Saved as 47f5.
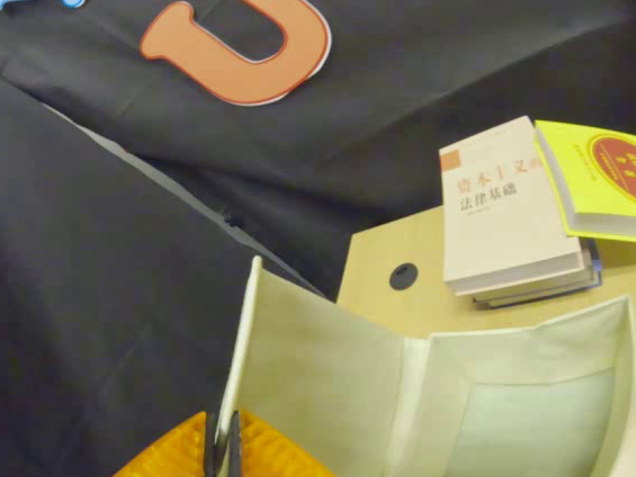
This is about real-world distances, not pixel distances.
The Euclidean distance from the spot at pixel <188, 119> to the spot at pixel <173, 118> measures 4cm.
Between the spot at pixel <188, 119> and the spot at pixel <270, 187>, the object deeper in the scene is the spot at pixel <270, 187>.
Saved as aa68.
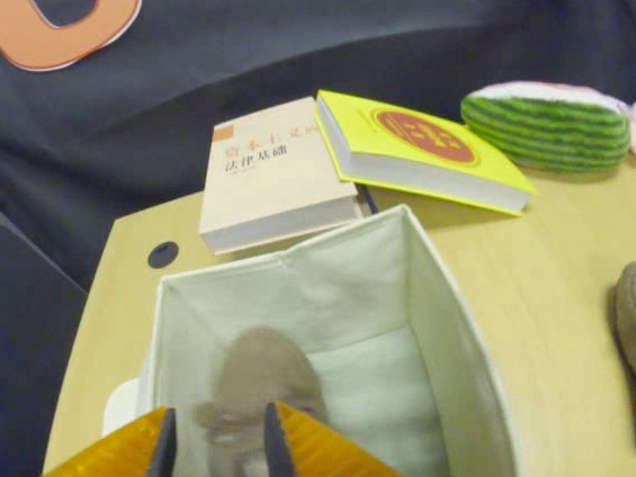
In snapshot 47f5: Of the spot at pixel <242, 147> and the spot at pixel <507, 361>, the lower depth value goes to the spot at pixel <507, 361>.
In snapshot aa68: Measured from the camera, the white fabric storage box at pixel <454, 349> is 21cm away.
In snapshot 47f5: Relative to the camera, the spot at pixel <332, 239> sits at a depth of 89cm.
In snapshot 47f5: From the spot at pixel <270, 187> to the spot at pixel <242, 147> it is 12cm.
